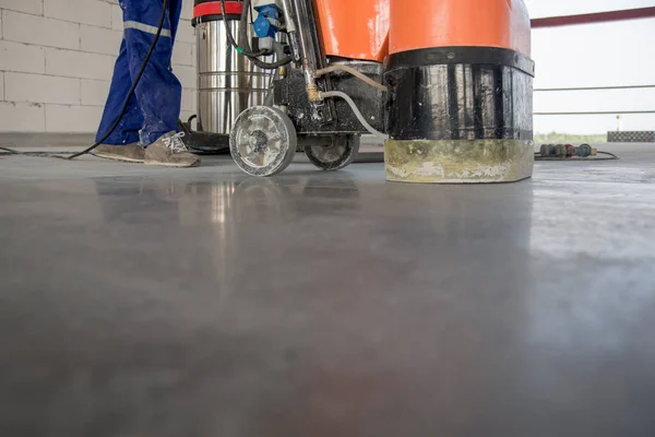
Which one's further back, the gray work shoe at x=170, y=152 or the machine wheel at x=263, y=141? the gray work shoe
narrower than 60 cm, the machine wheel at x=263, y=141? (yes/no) yes
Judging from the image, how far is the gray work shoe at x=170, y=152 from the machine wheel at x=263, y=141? 77.4 cm
